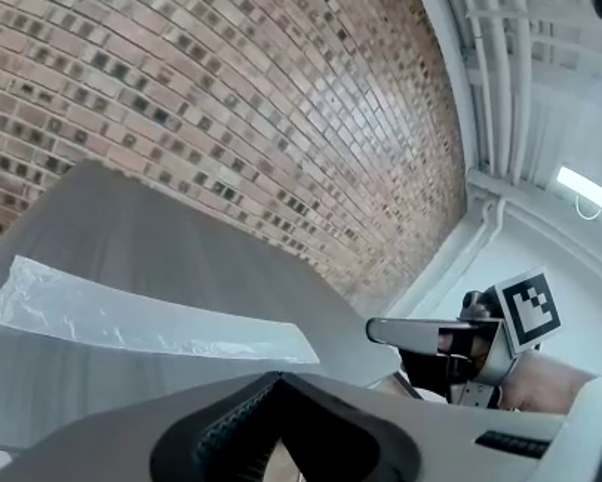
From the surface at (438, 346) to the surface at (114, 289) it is 40.4 centimeters.
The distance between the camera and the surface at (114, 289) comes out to 25.6 centimeters.
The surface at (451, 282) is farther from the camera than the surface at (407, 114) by 130.3 centimeters.
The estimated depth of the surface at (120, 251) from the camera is 33.1 centimeters.
